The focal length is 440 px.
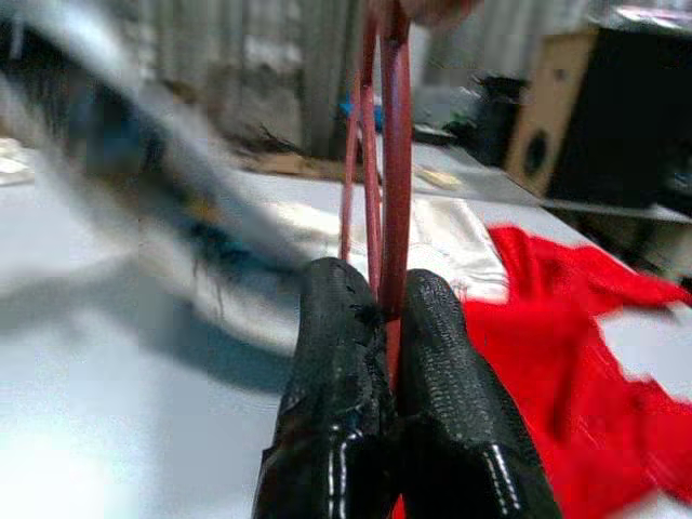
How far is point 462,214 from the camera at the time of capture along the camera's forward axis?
43.2cm

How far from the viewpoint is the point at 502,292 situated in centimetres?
37.0

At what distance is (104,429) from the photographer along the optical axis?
26.0 centimetres

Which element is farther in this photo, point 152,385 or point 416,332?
point 152,385

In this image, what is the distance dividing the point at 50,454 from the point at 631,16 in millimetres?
1141

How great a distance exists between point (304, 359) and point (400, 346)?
0.82 inches

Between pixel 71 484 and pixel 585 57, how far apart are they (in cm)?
96.6

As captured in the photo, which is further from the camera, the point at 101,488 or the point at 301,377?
the point at 101,488

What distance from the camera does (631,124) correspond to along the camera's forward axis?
0.838 meters

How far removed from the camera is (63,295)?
0.375 meters

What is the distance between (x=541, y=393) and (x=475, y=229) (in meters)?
0.178

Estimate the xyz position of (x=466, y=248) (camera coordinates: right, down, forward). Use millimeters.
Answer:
(114, -12, 415)

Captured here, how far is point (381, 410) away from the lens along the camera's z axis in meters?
0.059

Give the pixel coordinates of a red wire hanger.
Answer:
(388, 130)

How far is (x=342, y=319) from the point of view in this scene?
0.070 metres

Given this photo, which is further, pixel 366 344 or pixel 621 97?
pixel 621 97

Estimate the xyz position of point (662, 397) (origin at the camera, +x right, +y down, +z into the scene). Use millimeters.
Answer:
(236, 101, 326)

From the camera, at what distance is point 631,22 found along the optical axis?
2.772 ft
